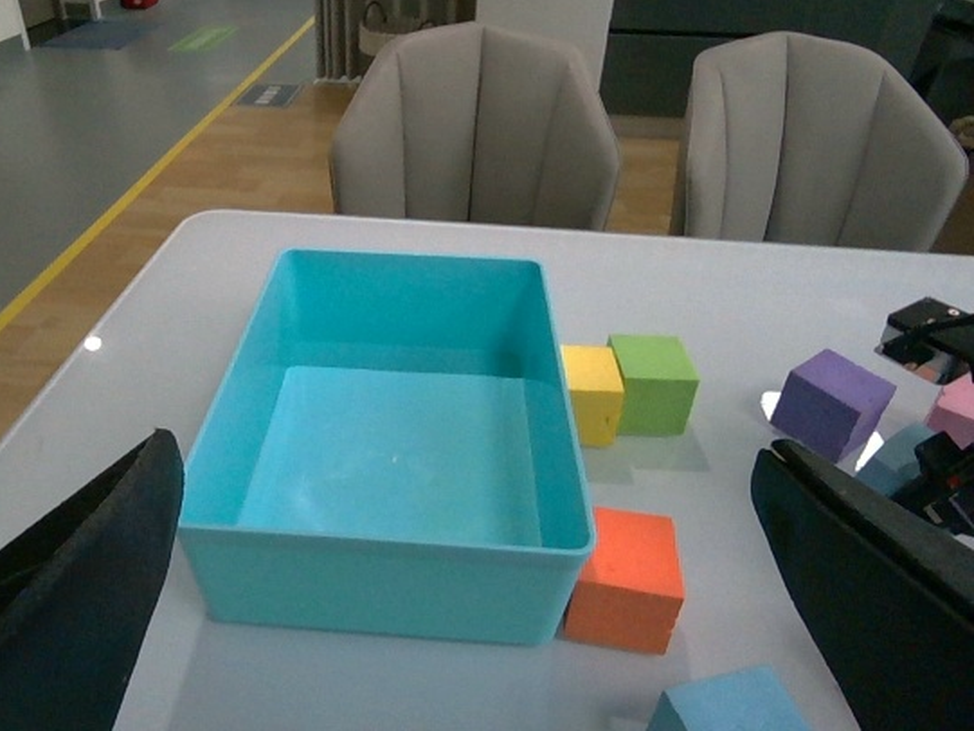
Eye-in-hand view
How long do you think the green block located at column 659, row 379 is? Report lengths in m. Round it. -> Somewhere around 0.08m.
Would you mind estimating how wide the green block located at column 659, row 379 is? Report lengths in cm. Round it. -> I'd say 6cm.
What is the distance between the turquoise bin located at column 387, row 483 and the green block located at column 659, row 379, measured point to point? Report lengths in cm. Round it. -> My estimate is 23cm.
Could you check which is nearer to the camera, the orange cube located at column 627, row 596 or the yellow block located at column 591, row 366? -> The orange cube sits closer.
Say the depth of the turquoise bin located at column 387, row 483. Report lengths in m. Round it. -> Depth: 0.55m.
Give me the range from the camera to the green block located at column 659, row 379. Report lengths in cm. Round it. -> I'd estimate 57cm.
